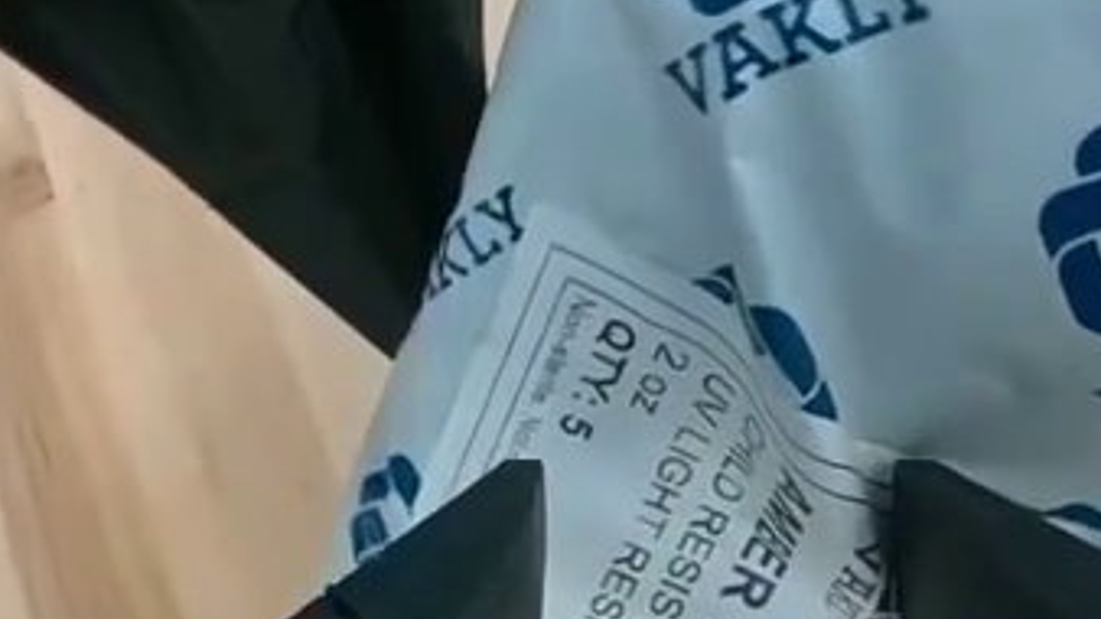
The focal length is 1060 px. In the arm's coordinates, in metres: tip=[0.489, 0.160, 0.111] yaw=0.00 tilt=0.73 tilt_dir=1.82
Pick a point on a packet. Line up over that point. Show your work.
Packet: pixel (711, 568)
Going straight down, the gripper lands at: (747, 532)
Gap right in the image ≈ -0.005 m
Gap up in the image ≈ -0.004 m
Image right, in the arm's axes = (cos(yaw), sin(yaw)) = (cos(0.00), sin(0.00)) = (1.000, 0.000)
Image up, in the arm's axes = (-sin(yaw), cos(yaw)) = (0.000, 1.000)
Move = gap right × image right + gap up × image up = -0.005 × (1.000, 0.000) + (-0.004) × (0.000, 1.000) = (-0.005, -0.004) m
New position = tip + move = (0.489, 0.160) + (-0.005, -0.004) = (0.484, 0.156) m
Length of the move = √((-0.005)² + (-0.004)²) = 0.006 m
Lined up to begin with (within 0.02 m)? 0.006 < 0.02, so yes
